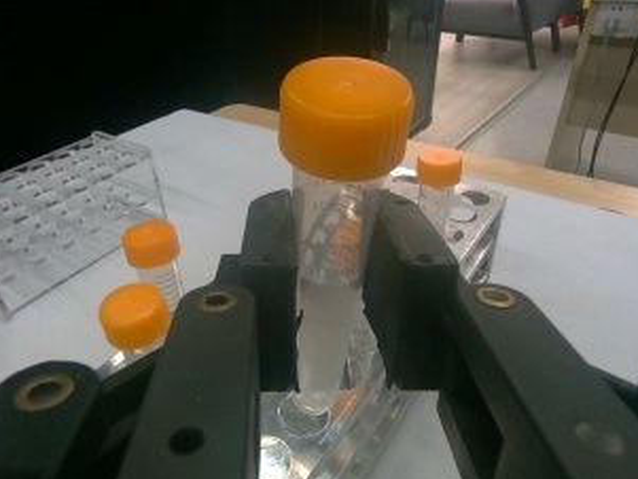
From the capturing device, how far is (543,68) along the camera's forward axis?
126.25 inches

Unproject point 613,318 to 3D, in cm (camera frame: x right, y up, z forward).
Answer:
(19.3, -5.2, 31.2)

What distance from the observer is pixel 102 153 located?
1.250ft

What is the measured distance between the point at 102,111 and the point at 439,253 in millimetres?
1086

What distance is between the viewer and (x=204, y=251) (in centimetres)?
38.3

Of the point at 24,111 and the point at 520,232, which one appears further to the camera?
the point at 24,111

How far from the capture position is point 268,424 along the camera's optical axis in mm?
169

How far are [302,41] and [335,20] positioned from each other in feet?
0.443

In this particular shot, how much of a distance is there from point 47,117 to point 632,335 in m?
1.011

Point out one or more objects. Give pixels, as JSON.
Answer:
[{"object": "tube", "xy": [340, 246]}]

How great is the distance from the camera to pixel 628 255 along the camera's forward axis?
367mm

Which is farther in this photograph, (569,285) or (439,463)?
(569,285)

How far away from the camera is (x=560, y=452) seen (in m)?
0.047

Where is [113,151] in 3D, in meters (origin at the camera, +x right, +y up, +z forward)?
(-0.175, 0.075, 0.382)

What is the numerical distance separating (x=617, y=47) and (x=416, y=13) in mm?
704

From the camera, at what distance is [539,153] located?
2.092 m

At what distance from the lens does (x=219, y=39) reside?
1.207 meters

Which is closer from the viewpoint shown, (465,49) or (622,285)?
(622,285)
